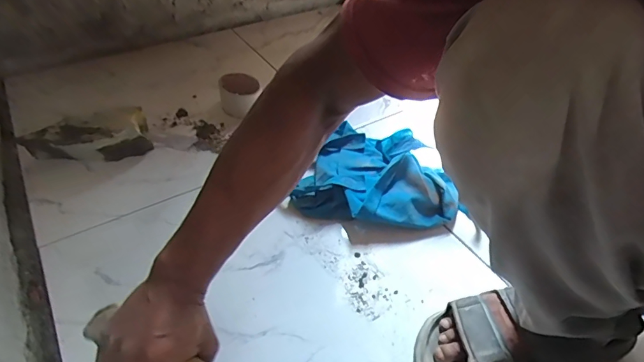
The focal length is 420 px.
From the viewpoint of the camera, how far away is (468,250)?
595 millimetres

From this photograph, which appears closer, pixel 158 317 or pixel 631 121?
pixel 631 121

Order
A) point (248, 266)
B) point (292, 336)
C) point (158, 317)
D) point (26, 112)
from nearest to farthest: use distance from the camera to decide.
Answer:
point (158, 317) < point (292, 336) < point (248, 266) < point (26, 112)

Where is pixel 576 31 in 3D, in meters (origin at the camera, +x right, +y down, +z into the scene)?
(0.103, -0.061, 0.169)

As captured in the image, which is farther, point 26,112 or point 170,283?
point 26,112

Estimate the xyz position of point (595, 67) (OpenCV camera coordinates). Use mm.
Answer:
(106, -44, 162)

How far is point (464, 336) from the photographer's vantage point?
17.38 inches

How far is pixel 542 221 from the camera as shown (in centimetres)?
22.3

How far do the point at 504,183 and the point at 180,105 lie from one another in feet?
2.279

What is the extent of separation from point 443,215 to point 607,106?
1.485 feet

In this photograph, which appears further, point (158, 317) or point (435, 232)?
point (435, 232)

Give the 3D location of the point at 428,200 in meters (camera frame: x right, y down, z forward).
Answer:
(0.160, 0.029, 0.624)

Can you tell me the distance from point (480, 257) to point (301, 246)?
25.5 centimetres

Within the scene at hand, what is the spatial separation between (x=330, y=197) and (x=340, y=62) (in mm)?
299

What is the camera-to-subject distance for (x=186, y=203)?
62.3cm

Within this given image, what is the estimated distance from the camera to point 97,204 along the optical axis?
1.967 ft

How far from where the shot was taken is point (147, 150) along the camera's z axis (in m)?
0.693

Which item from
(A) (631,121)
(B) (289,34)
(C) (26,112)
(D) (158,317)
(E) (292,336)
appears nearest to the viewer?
(A) (631,121)

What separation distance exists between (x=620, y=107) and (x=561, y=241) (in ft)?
0.302

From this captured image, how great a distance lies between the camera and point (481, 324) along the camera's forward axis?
0.446 m

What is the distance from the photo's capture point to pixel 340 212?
608 millimetres

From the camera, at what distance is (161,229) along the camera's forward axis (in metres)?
0.592

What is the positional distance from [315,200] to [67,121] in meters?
0.398
